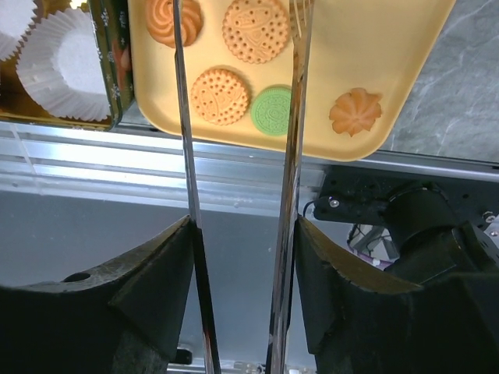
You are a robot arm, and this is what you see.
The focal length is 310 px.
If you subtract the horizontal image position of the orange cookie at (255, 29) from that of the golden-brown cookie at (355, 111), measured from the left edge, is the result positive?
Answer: Yes.
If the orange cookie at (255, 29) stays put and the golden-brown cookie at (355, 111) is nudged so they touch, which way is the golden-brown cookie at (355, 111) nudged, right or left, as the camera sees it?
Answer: Left.
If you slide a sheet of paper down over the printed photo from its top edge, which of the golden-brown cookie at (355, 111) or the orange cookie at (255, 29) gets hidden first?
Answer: The orange cookie.
